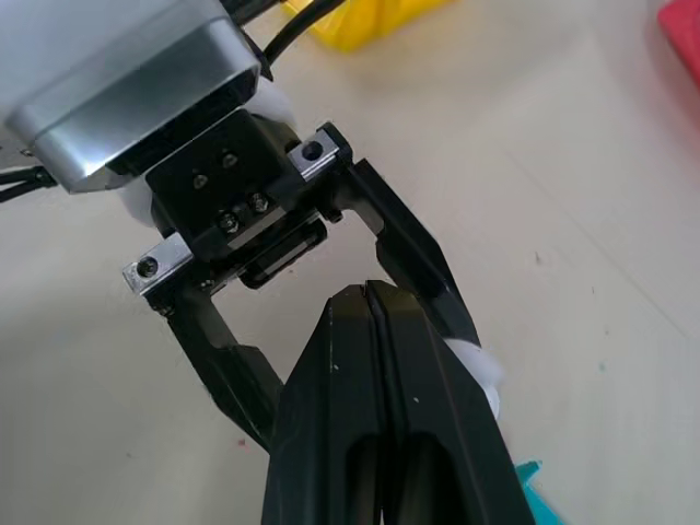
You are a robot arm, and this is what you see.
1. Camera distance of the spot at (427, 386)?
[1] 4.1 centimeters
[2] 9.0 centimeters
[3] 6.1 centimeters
[3]
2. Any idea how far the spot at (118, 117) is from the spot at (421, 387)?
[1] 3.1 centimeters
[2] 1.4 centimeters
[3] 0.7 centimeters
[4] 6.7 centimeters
[4]
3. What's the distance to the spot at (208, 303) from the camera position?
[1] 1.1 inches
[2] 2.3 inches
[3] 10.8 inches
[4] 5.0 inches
[4]
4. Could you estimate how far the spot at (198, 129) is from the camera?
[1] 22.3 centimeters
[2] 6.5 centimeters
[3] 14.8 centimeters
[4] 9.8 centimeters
[4]
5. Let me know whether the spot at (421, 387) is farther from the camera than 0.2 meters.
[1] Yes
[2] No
[2]
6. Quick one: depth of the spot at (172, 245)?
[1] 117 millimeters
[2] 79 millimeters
[1]
